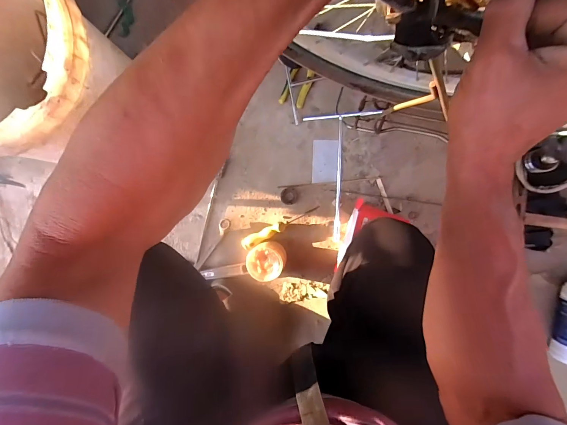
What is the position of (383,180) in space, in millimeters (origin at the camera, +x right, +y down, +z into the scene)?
(237, -77, 704)

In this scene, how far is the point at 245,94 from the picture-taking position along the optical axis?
0.609 feet

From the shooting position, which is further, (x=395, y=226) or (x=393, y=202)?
(x=393, y=202)

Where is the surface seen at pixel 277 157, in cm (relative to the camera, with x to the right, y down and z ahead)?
(-1.4, -13.3, 72.2)

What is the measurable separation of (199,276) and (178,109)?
354mm

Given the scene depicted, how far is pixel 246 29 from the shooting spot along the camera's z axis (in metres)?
0.156

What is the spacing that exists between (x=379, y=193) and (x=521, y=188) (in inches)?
10.69

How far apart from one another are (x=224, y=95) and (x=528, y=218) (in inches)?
26.67

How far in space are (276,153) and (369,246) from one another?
341 mm

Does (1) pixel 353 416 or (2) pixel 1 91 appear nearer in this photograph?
(1) pixel 353 416

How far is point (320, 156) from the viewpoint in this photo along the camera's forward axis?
71.3 centimetres

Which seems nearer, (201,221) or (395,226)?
(395,226)

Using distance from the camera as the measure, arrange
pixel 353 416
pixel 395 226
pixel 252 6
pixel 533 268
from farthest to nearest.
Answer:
pixel 533 268, pixel 395 226, pixel 353 416, pixel 252 6

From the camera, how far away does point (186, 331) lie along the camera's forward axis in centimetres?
44.7

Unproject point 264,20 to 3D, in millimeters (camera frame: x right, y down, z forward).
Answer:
(-10, -101, 157)

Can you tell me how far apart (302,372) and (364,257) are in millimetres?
206

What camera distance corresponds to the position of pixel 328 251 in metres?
0.715

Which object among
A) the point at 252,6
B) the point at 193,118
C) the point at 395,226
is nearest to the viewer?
the point at 252,6

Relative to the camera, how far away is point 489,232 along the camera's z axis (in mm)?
227

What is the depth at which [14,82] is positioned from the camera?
591 millimetres

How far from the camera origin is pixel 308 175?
720 millimetres

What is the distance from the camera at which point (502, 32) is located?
0.600 feet

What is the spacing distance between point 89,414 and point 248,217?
604 millimetres
